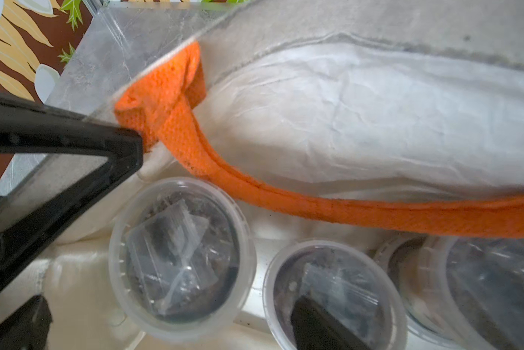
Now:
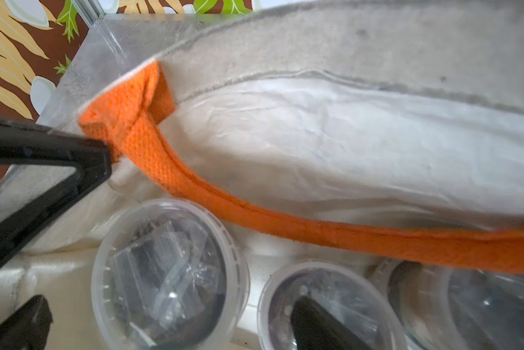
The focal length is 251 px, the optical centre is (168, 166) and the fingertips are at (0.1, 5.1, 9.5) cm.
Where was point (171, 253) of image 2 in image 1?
[185, 228]
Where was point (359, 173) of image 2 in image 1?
[371, 145]
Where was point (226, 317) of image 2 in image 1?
[238, 289]
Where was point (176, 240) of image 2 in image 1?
[190, 217]
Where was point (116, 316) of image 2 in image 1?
[132, 288]
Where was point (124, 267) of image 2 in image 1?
[139, 243]
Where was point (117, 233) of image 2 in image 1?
[132, 211]
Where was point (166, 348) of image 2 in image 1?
[180, 317]
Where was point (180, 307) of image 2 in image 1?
[194, 279]
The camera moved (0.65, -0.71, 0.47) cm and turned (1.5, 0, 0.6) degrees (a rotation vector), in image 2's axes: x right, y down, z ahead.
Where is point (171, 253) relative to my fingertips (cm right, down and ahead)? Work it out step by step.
Match in image 1: (185, 228)
Lens distortion: small, but non-square pixels can throw off triangulation
Depth by eye ≈ 11.6 cm
Right of the camera ≈ 0.1 cm
Down from the camera ≈ 3.7 cm
From the fingertips = (right, down, depth) - fingertips = (0.1, 3.7, 11.6) - (0.1, 5.1, 9.5) = (0.0, -1.4, 2.1) cm
Would the fingertips close on that exact spot? no
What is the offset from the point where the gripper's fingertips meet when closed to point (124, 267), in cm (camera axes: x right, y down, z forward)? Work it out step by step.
Match in image 1: (139, 243)
Lens distortion: small
With the camera's turn undone = (139, 243) rotated by (-1.5, 0, -0.6) degrees = (140, 251)
Shift in x = 140 - 124 = 16 px
Pixels from centre = 140 - 168 = -28 px
Depth = (focal length * move right - pixels from centre * move ahead) / shift = (251 * 0.65 - (-28) * 0.47) / 16 = (163.15 - (-13.16)) / 16 = 176.31 / 16 = 11.0 cm
Right of the camera ≈ -1.9 cm
Down from the camera ≈ 4.1 cm
From the fingertips = (right, down, depth) - fingertips = (-1.9, 4.1, 11.0) - (0.1, 5.1, 9.5) = (-2.0, -1.0, 1.5) cm
Would the fingertips close on that exact spot? no
